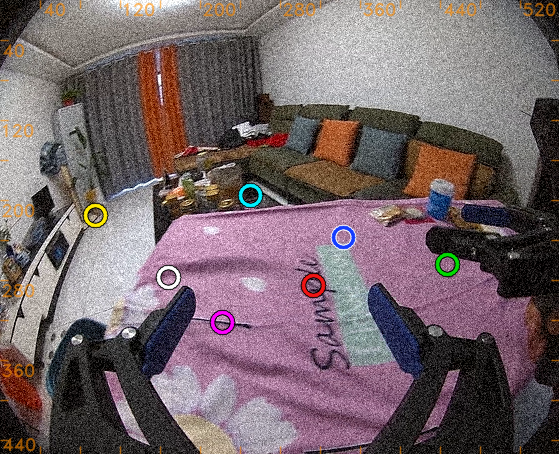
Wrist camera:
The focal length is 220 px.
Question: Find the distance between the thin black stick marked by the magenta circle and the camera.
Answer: 214 mm

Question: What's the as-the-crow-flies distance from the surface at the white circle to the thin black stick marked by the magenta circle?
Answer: 117 mm

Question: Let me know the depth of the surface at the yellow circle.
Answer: 2138 mm

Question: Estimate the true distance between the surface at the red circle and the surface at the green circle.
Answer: 221 mm

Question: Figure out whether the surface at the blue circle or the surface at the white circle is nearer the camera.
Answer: the surface at the white circle

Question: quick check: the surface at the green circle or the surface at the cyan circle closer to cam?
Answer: the surface at the green circle

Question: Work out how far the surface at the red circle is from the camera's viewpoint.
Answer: 256 mm

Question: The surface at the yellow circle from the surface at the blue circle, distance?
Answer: 3189 mm

